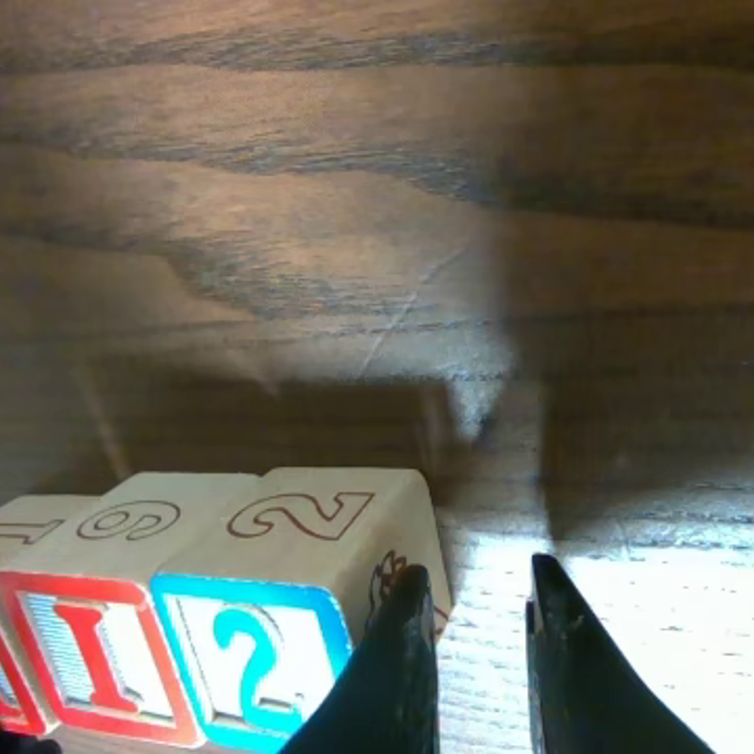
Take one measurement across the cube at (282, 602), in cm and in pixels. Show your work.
Real span ≈ 4.2 cm
Endpoints: (183, 677), (428, 494)
Span in pixels = √((428 - 183)² + (677 - 494)²) = 306 px
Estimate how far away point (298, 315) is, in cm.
10.3
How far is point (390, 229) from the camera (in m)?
0.094
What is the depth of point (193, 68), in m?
0.094
